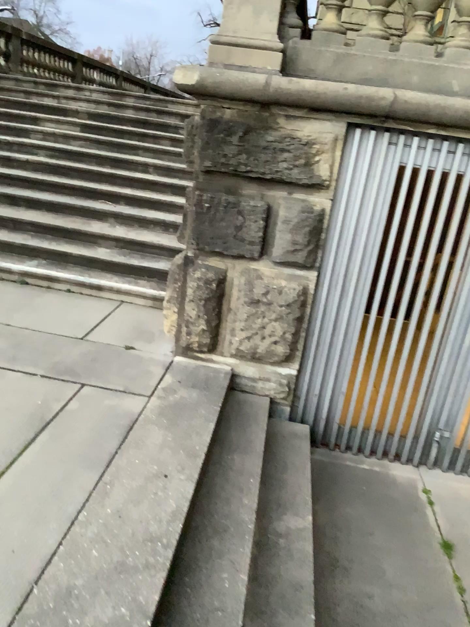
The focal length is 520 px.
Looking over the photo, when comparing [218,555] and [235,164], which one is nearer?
[218,555]

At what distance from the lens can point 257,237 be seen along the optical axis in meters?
3.17

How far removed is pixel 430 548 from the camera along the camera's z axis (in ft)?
9.34

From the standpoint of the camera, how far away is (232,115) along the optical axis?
298 cm

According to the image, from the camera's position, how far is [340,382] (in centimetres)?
357

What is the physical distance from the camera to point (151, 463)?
2.37m

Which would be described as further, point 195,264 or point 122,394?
point 195,264

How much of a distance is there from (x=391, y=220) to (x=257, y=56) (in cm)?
124

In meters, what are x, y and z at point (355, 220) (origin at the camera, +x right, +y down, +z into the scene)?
(0.75, -0.53, 3.20)

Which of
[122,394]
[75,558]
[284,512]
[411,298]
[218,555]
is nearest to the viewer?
[75,558]

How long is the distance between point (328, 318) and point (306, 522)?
4.26ft

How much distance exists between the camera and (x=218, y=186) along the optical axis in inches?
123

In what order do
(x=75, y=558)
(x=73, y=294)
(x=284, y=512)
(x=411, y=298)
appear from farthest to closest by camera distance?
(x=73, y=294), (x=411, y=298), (x=284, y=512), (x=75, y=558)

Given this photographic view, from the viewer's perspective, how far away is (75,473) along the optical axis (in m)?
2.24

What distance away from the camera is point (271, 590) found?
2.19 metres

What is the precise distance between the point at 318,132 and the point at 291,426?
185 centimetres

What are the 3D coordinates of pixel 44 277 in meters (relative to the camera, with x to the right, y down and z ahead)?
(-1.67, -0.26, 4.55)

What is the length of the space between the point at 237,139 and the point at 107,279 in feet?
6.75

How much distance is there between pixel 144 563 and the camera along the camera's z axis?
1.82 metres

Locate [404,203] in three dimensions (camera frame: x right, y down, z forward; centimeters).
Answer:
(102, -62, 312)

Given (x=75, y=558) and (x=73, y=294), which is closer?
(x=75, y=558)

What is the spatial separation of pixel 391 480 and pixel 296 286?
1.45 metres

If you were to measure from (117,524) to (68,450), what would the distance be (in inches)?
21.2
